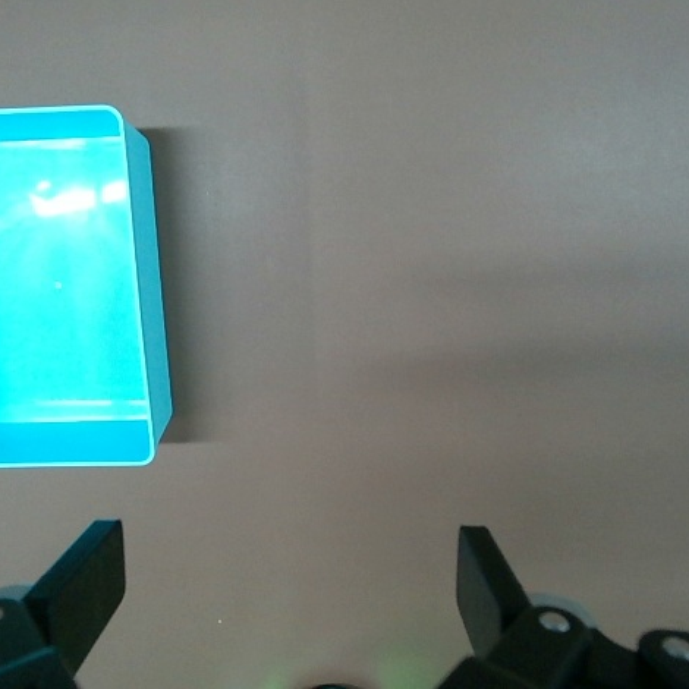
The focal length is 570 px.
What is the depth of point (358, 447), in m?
0.64
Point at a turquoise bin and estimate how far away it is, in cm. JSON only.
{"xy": [8, 223], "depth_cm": 58.3}
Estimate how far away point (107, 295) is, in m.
0.60
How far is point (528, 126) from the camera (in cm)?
56.4
